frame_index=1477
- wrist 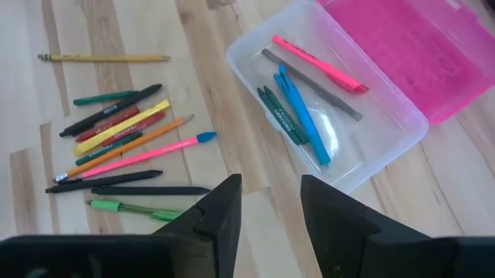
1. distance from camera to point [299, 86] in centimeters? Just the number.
32.1
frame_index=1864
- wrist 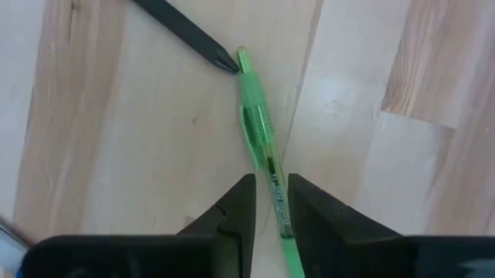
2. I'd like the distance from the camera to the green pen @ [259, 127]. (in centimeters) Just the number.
12.7
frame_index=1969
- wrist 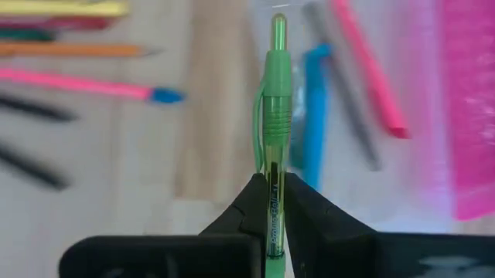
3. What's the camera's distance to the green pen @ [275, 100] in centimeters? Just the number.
9.9
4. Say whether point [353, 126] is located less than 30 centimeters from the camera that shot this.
yes
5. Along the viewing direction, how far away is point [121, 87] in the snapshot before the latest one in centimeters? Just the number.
12.8
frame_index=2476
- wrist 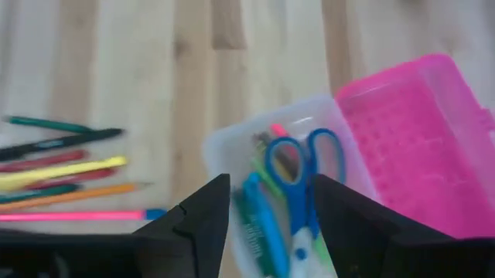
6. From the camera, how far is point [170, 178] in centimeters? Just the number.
25.5
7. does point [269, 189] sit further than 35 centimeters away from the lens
no
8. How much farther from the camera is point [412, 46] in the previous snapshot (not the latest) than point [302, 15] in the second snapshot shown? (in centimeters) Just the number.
9.5
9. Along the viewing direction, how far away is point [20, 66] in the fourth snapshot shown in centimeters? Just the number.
27.3
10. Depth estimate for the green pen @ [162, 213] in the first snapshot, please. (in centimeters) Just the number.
29.0
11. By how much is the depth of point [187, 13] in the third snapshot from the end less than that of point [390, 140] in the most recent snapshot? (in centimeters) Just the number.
14.1
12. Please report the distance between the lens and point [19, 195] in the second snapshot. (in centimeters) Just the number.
13.2
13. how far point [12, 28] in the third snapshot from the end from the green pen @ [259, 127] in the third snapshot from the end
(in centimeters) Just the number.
13.2
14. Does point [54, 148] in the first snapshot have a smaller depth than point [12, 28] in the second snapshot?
no
